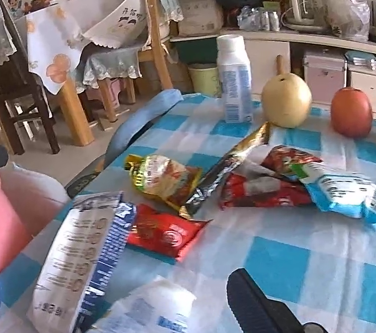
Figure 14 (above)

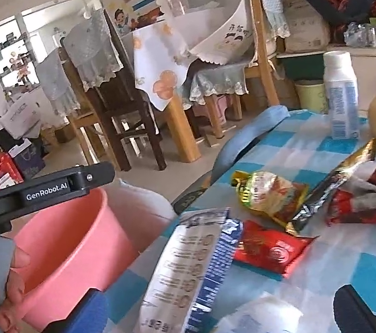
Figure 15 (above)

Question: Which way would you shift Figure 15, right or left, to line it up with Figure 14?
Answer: left

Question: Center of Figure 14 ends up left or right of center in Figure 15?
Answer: right

